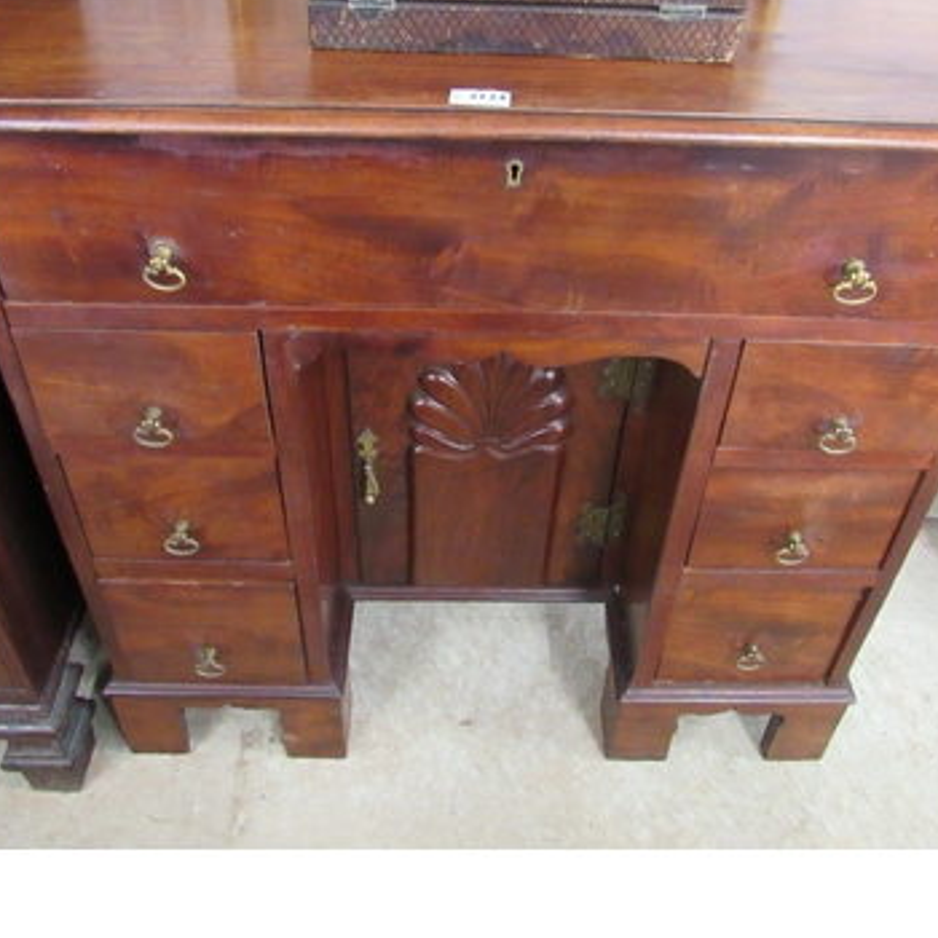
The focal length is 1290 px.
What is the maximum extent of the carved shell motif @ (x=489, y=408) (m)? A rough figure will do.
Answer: About 0.16m.
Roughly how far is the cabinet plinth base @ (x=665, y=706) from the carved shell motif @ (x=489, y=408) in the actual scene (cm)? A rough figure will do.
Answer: About 33cm.
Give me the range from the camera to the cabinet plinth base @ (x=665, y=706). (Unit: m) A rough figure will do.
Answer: Around 1.23m.
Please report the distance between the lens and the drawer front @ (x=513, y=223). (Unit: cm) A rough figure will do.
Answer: Maybe 91cm.
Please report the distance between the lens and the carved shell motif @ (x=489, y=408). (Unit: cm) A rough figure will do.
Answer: That's 124cm.
